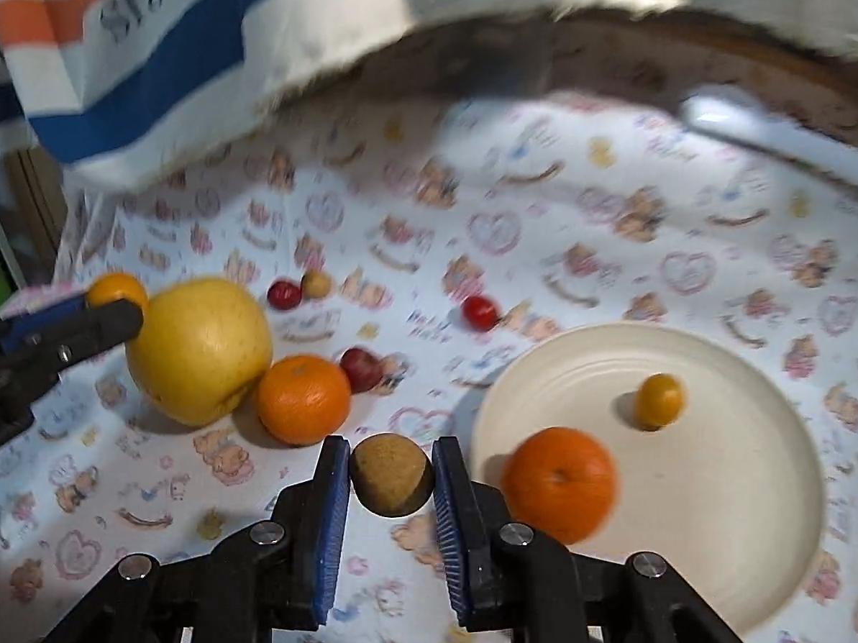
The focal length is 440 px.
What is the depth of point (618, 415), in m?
0.219
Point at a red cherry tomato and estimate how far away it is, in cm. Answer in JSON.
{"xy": [480, 312], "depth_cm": 29.0}
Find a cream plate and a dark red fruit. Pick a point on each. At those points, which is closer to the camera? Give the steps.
Cream plate: pixel (723, 490), depth ≈ 16.8 cm
Dark red fruit: pixel (360, 364), depth ≈ 25.6 cm
Depths: 16.8 < 25.6
Closer: cream plate
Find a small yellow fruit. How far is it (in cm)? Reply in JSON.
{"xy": [660, 400], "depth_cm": 19.8}
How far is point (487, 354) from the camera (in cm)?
28.1
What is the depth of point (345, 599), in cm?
16.6
